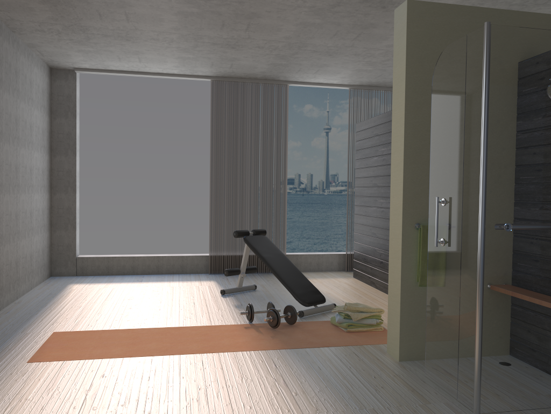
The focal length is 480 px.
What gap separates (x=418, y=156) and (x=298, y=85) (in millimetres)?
3919

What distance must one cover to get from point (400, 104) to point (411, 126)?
7.4 inches

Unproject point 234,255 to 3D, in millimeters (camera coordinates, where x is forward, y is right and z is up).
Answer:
(6807, -587, -695)

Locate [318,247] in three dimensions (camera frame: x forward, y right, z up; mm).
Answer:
(36813, 3342, -3093)

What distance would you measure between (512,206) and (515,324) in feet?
2.09

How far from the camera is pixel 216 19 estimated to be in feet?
14.5

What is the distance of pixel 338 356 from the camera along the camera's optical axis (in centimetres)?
345

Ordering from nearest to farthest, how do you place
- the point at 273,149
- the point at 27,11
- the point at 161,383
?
1. the point at 161,383
2. the point at 27,11
3. the point at 273,149

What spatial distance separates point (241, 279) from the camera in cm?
553

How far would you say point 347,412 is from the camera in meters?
2.58

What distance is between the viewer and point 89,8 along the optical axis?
4.19 metres

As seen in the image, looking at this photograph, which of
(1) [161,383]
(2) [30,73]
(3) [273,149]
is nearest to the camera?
(1) [161,383]

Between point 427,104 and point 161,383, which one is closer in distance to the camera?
point 161,383

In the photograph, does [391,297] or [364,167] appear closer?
[391,297]

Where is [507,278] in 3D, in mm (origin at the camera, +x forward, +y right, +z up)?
(2544, 1235, -383)

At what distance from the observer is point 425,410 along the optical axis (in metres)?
2.61

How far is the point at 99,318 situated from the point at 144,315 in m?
0.40

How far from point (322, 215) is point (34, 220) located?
3164cm

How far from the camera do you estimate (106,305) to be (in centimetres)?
485

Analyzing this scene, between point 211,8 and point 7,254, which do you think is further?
point 7,254

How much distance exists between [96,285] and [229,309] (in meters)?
2.07

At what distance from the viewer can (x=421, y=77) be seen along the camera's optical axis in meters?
3.32

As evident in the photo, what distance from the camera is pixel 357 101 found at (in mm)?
7095
